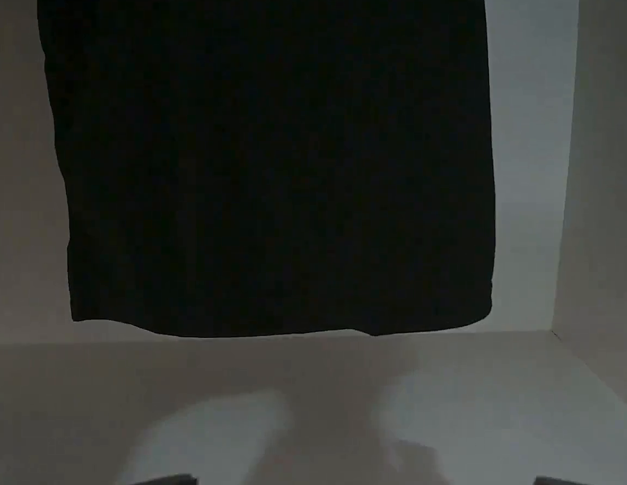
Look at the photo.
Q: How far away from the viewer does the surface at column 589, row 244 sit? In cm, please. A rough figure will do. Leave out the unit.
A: 61
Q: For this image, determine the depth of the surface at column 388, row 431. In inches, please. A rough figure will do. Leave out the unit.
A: 20
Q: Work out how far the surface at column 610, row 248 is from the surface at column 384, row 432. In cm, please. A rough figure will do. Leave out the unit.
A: 33
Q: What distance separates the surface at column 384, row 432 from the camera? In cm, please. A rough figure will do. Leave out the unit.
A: 49
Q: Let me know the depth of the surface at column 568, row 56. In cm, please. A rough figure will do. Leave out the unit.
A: 65
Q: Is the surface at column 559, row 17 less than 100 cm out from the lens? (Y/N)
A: Y
